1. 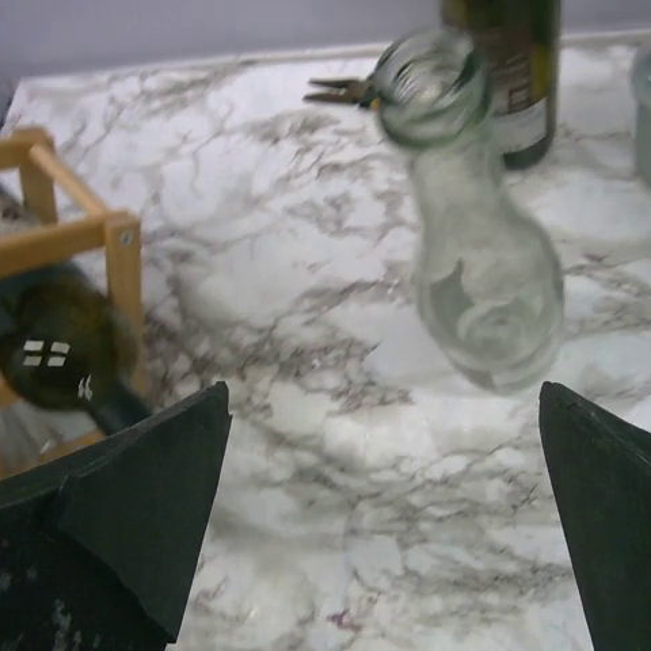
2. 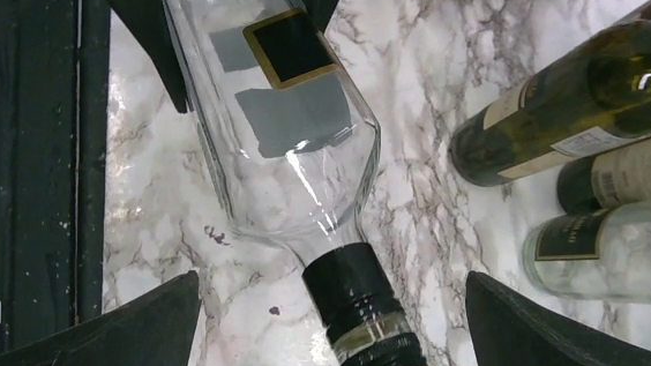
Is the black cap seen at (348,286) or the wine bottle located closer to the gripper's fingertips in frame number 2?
The black cap.
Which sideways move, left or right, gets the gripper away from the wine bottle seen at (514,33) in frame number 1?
Left.
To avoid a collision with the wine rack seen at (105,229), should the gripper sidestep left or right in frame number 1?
Right.
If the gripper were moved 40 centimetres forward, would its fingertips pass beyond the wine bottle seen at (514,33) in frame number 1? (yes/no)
Yes.
